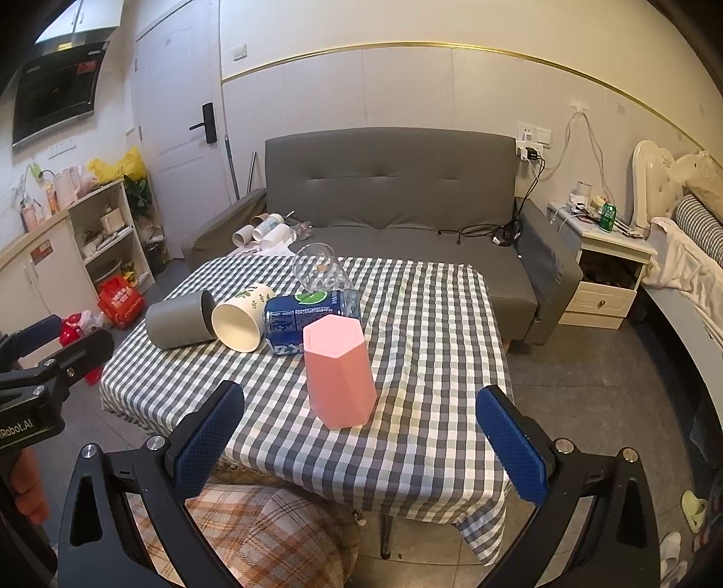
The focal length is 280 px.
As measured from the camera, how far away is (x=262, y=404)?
0.902ft

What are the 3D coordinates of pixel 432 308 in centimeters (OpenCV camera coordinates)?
(10.4, 0.6, 39.7)

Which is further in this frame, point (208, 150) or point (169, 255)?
point (169, 255)

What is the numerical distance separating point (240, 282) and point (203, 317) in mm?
177

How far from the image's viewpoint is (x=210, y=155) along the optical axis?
1.335m

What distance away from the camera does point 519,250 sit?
37.95 inches

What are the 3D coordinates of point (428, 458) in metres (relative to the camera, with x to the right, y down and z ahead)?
(0.061, 0.138, 0.218)

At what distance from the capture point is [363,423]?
0.252m

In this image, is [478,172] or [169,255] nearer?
[478,172]

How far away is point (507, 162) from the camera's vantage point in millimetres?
945

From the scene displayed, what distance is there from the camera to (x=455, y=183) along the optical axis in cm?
104.5

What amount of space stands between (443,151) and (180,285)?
1.066 metres

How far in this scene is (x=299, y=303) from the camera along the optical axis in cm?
31.2

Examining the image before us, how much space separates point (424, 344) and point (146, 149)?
2302 millimetres

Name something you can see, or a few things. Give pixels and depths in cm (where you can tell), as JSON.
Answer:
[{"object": "pink cup", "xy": [338, 371], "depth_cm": 20.9}, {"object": "checked tabletop", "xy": [434, 326], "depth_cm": 36.3}, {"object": "blue-labelled bottle", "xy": [307, 317]}]

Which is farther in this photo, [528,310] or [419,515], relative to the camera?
[528,310]

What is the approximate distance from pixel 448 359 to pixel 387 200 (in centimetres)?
98.2

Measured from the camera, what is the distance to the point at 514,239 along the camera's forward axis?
1009mm
